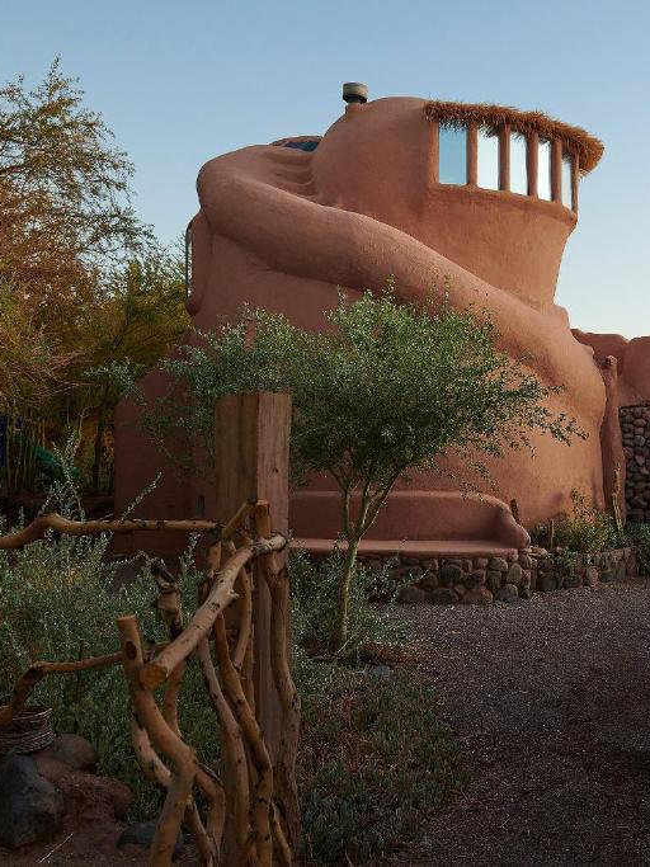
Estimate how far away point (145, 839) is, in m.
4.02
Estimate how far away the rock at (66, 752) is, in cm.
448.8
